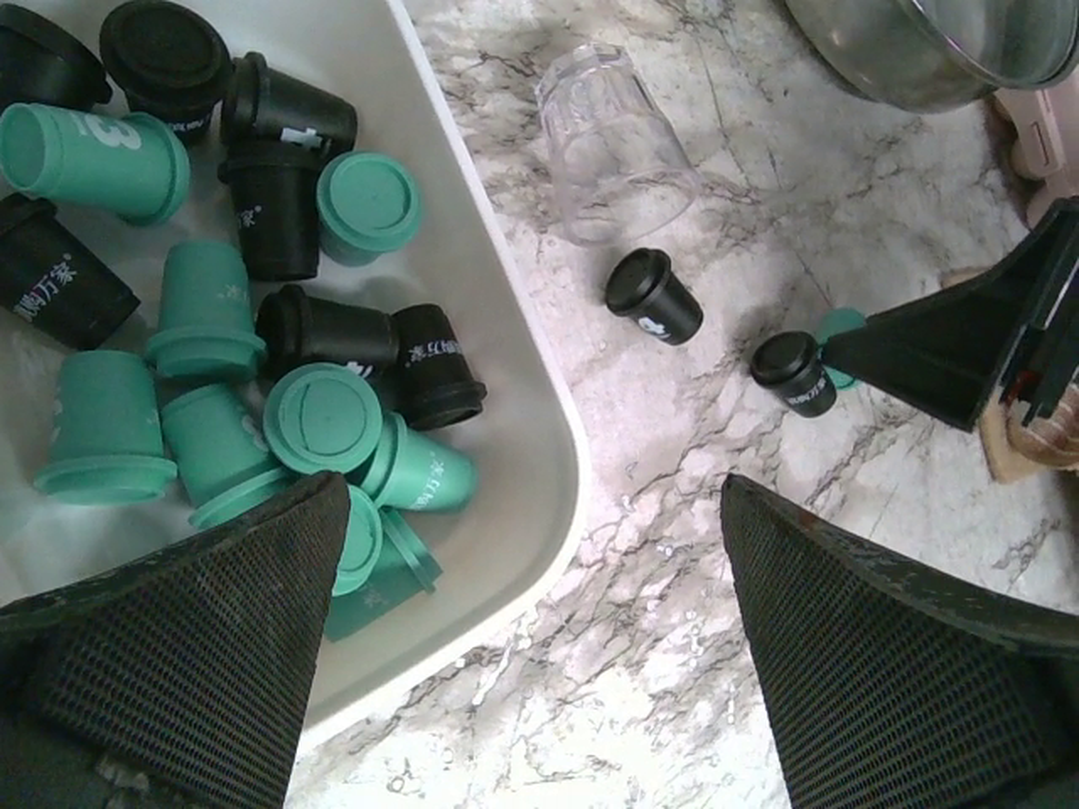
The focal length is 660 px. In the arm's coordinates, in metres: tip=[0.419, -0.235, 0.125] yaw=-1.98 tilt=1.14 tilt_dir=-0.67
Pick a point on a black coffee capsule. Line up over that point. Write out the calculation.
Black coffee capsule: pixel (784, 366)
Where the gripper would land: (397, 504)
Offset right in the picture ≈ 0.201 m
Offset up in the picture ≈ 0.074 m
Picture right, in the arm's axes = (cos(yaw), sin(yaw)) = (cos(-1.98), sin(-1.98)) = (-0.398, -0.917)
Picture up, in the arm's axes = (-sin(yaw), cos(yaw)) = (0.917, -0.398)
Move = offset right × picture right + offset up × picture up = 0.201 × (-0.398, -0.917) + 0.074 × (0.917, -0.398) = (-0.012, -0.214) m
Goal = tip + move = (0.419, -0.235) + (-0.012, -0.214) = (0.407, -0.449) m
Distance to move = √((-0.012)² + (-0.214)²) = 0.214 m
Lined up before moving (within 0.02 m)? 0.214 ≥ 0.02, so no
